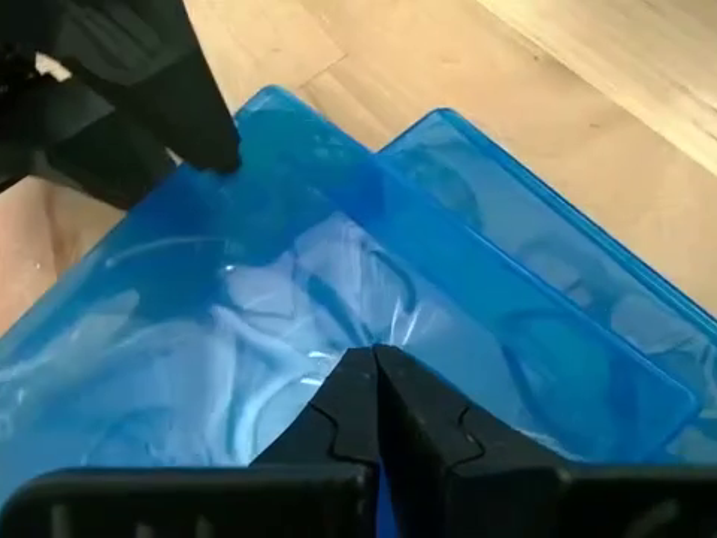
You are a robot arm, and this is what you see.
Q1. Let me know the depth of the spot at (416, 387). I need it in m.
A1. 0.082 metres.

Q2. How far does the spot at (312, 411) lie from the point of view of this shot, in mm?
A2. 73 millimetres.

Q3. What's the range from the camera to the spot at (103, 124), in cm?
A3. 14.4 centimetres.

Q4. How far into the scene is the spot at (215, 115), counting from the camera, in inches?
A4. 5.1 inches.

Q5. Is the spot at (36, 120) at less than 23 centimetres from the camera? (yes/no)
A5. Yes.

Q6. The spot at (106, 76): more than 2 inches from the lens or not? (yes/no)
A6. Yes.

